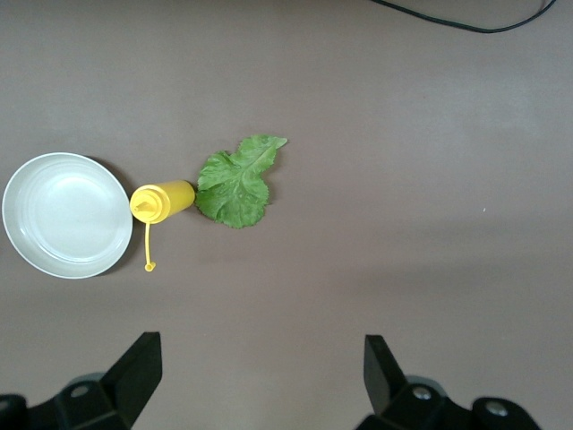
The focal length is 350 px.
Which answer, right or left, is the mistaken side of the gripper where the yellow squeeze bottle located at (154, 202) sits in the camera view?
right
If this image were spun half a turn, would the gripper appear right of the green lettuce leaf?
no
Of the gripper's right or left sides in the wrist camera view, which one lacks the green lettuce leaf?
right
